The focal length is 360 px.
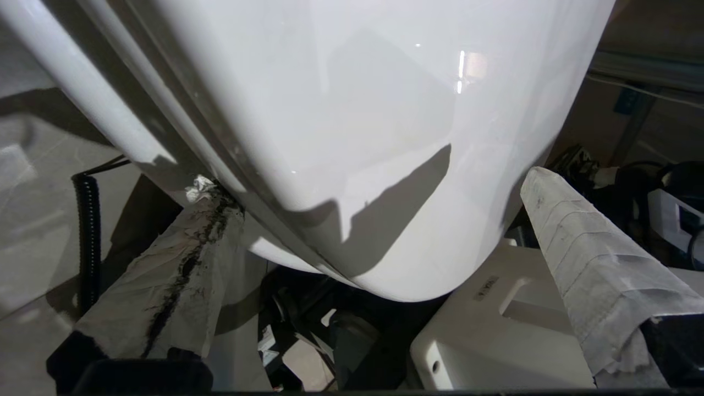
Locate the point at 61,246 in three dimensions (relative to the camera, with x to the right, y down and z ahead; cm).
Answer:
(-43.8, 6.5, 52.7)

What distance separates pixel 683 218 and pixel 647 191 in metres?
0.062

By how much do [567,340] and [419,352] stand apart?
12.1 cm

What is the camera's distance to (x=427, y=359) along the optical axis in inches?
12.67

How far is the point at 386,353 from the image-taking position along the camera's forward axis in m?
0.345

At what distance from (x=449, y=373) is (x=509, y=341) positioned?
6.9cm

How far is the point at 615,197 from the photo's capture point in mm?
496

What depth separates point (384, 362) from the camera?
0.339m

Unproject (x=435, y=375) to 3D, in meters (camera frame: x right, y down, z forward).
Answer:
(0.076, 0.159, 0.327)

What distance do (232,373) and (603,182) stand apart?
0.574m

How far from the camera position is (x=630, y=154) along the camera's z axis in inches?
36.87

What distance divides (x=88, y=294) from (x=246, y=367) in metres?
0.305

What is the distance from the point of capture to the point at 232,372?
17.83 inches

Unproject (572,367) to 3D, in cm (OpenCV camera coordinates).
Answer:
(16.2, 12.2, 26.1)

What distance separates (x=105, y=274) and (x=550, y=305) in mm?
594

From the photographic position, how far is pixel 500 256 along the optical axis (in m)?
0.394

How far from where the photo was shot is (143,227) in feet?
1.737

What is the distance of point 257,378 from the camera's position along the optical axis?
52.8cm
